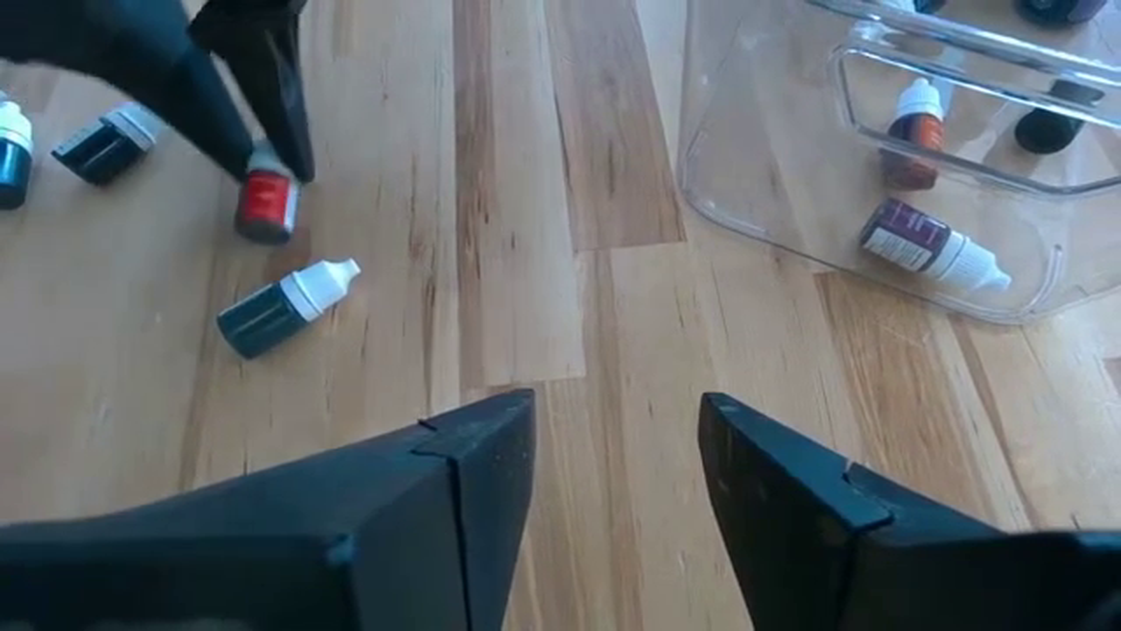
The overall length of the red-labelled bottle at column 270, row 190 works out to 3 centimetres.
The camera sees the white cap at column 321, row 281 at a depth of 20 centimetres.
